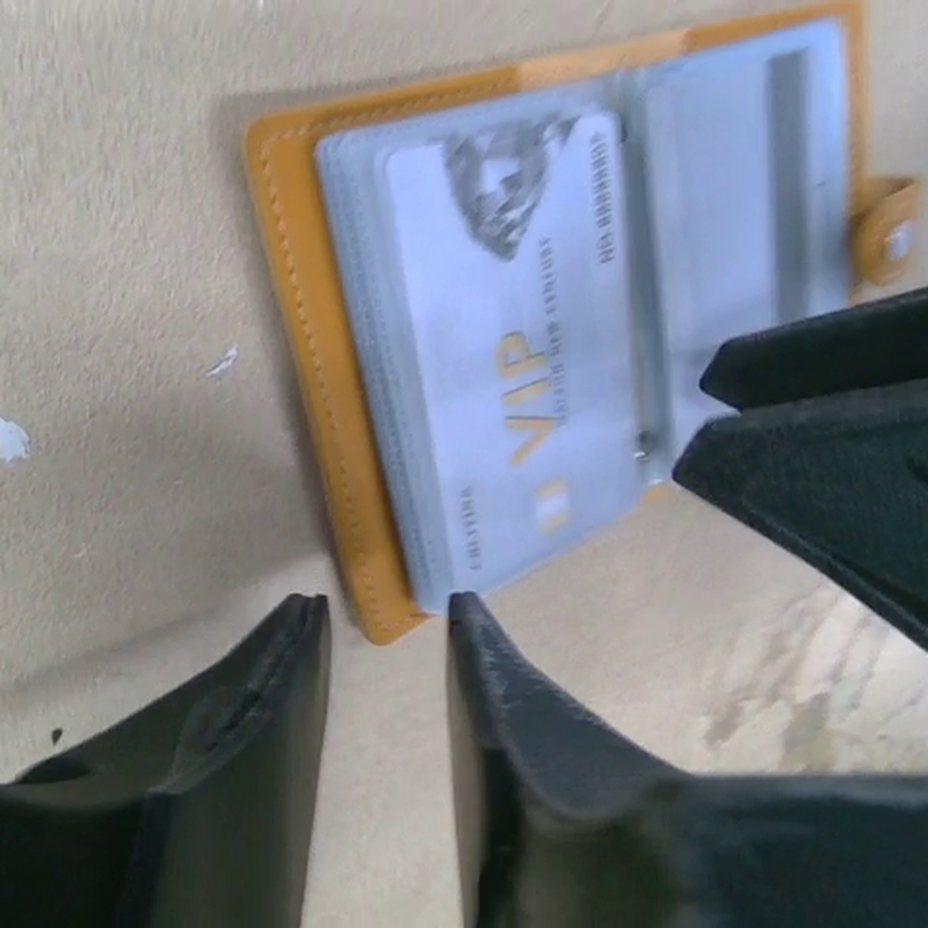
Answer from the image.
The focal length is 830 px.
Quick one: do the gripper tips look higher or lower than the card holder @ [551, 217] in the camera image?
lower

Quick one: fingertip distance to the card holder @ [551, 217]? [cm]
approx. 8.0cm

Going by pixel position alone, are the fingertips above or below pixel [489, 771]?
above

